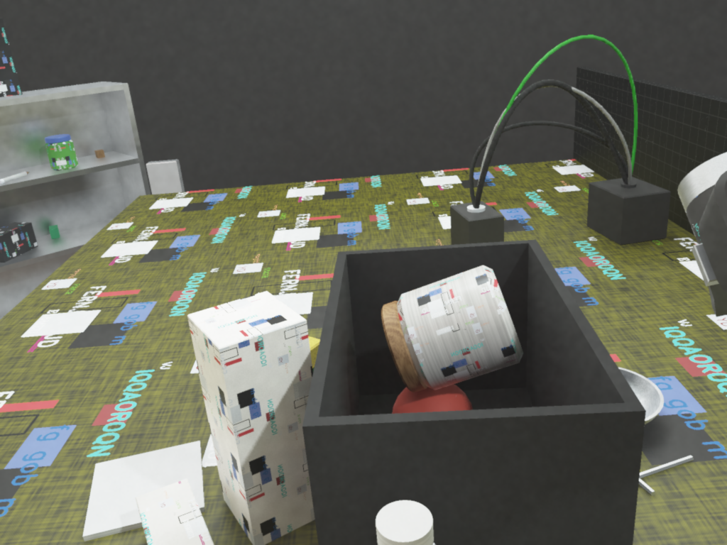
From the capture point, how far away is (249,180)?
3339mm

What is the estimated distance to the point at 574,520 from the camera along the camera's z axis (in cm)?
40.6

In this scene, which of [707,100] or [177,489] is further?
[707,100]

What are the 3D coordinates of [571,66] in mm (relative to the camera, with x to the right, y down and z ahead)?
(960, -954, 3000)

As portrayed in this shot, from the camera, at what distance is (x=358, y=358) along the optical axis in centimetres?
70.0

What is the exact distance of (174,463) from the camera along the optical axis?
628 mm

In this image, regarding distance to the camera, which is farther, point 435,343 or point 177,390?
point 177,390

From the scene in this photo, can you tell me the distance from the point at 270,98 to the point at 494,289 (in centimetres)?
284.5

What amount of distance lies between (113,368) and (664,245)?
86.6 centimetres

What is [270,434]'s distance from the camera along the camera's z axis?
500mm

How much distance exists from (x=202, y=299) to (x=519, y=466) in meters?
0.711

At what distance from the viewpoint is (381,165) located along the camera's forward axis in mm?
3251

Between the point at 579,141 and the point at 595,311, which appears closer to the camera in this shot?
the point at 595,311

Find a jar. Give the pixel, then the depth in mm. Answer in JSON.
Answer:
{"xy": [451, 331], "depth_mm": 517}

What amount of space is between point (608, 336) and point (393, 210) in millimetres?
655

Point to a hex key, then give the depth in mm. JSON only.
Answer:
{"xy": [660, 470], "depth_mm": 569}

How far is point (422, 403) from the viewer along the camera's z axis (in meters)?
0.560

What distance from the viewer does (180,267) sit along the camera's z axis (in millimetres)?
1154

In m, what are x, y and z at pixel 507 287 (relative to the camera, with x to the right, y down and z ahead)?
(0.148, 0.015, 0.663)
